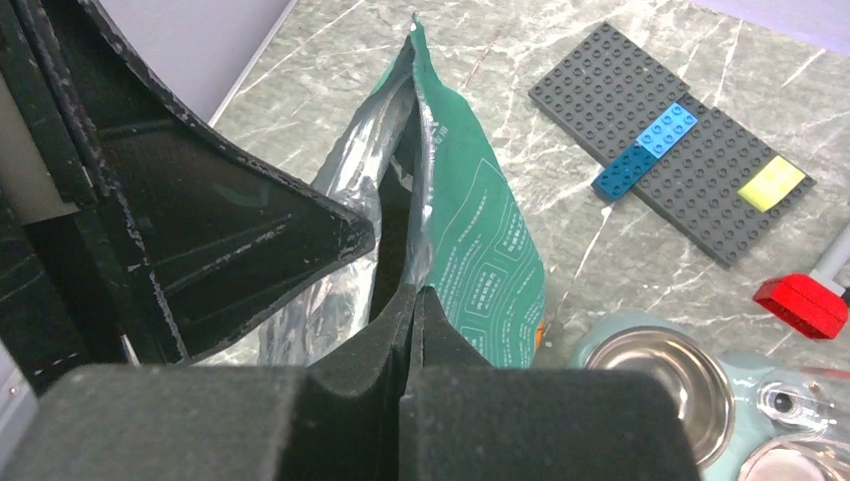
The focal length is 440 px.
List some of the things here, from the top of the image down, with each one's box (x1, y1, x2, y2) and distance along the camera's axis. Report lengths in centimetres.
blue toy brick: [528, 22, 689, 166], 49.8 cm
blue toy brick: [631, 94, 815, 267], 46.3 cm
blue toy brick: [638, 102, 697, 159], 47.0 cm
blue toy brick: [591, 142, 658, 202], 46.7 cm
yellow sticky note: [738, 155, 805, 212], 43.3 cm
red brush: [753, 225, 850, 339], 41.1 cm
double pet bowl: [569, 312, 850, 481], 38.2 cm

